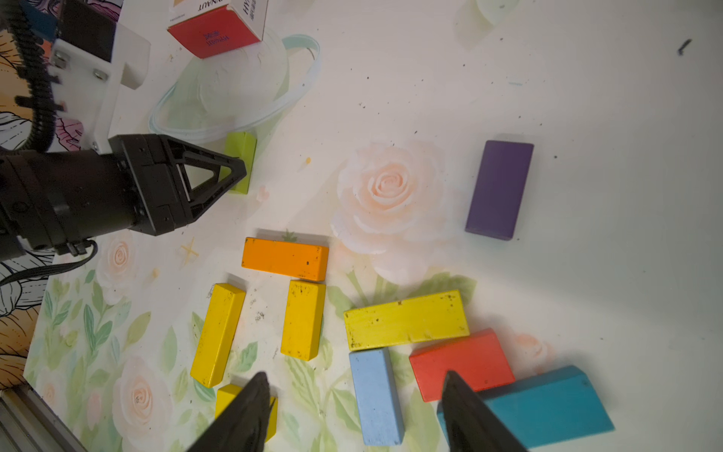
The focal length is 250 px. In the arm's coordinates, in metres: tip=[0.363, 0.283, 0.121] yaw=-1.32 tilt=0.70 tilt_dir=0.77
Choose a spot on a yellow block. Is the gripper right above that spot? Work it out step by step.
Yellow block: at (404, 318)
Where the gripper would land: (408, 326)
Error right in the image ≈ -0.002 m
Error up in the image ≈ 0.005 m
Image right, in the arm's axes = (cos(yaw), sin(yaw)) = (cos(-1.32), sin(-1.32)) = (0.248, -0.969)
Image up, in the arm's axes = (-sin(yaw), cos(yaw)) = (0.969, 0.248)
Move = error right · image right + error up · image up = -0.002 · (0.248, -0.969) + 0.005 · (0.969, 0.248) = (0.004, 0.003) m
Goal = tip + move = (0.363, 0.283) + (0.004, 0.003) = (0.367, 0.286) m
Length of the move = √(0.004² + 0.003²) = 0.005 m
Lined up (within 0.02 m)? 0.005 < 0.02, so yes
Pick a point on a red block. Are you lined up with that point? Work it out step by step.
Red block: at (462, 363)
Where the gripper would land: (408, 326)
Error right in the image ≈ 0.036 m
Error up in the image ≈ -0.020 m
Image right, in the arm's axes = (cos(yaw), sin(yaw)) = (cos(-1.32), sin(-1.32)) = (0.248, -0.969)
Image up, in the arm's axes = (-sin(yaw), cos(yaw)) = (0.969, 0.248)
Move = error right · image right + error up · image up = 0.036 · (0.248, -0.969) + (-0.020) · (0.969, 0.248) = (-0.010, -0.040) m
Goal = tip + move = (0.363, 0.283) + (-0.010, -0.040) = (0.353, 0.243) m
Length of the move = √((-0.010)² + (-0.040)²) = 0.041 m
Lined up (within 0.02 m)? 0.041 ≥ 0.02, so no
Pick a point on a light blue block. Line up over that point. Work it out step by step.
Light blue block: at (375, 394)
Where the gripper would land: (408, 326)
Error right in the image ≈ -0.025 m
Error up in the image ≈ -0.047 m
Image right, in the arm's axes = (cos(yaw), sin(yaw)) = (cos(-1.32), sin(-1.32)) = (0.248, -0.969)
Image up, in the arm's axes = (-sin(yaw), cos(yaw)) = (0.969, 0.248)
Move = error right · image right + error up · image up = -0.025 · (0.248, -0.969) + (-0.047) · (0.969, 0.248) = (-0.052, 0.013) m
Goal = tip + move = (0.363, 0.283) + (-0.052, 0.013) = (0.311, 0.296) m
Length of the move = √((-0.052)² + 0.013²) = 0.054 m
Lined up before moving (within 0.02 m)? 0.054 ≥ 0.02, so no
